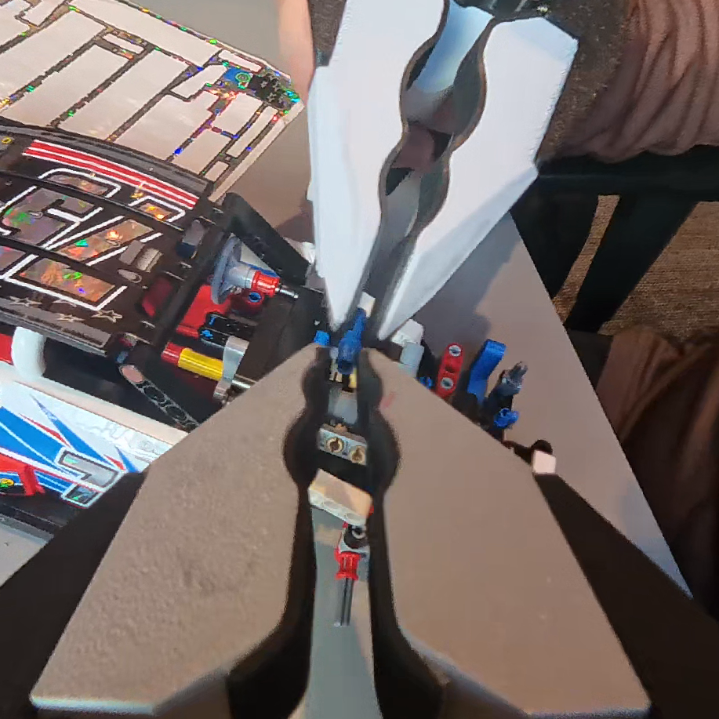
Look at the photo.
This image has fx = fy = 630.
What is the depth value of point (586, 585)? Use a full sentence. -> In this image, the depth of point (586, 585) is roughly 7.6 cm.
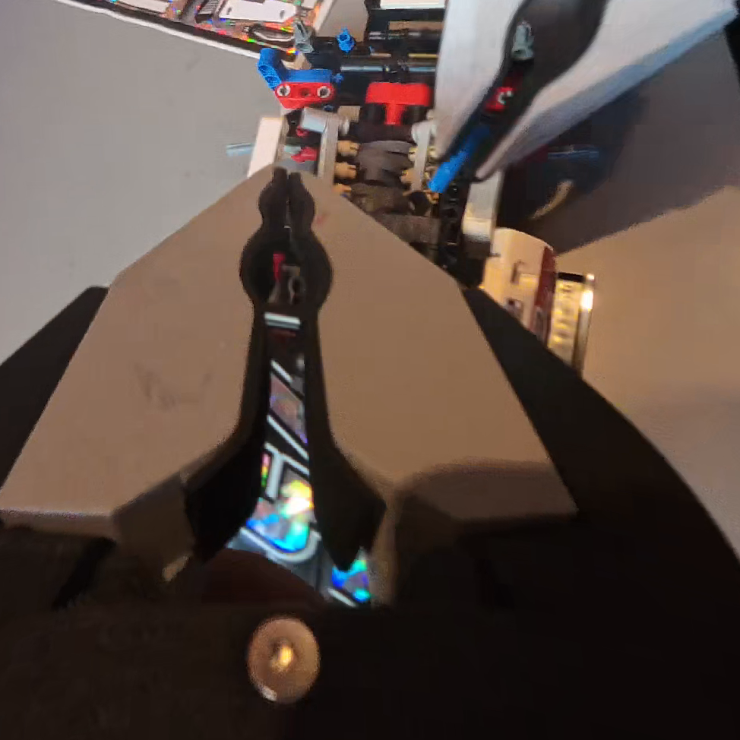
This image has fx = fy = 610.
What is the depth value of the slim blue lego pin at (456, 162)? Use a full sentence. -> In this image, the depth of the slim blue lego pin at (456, 162) is roughly 15.7 cm.
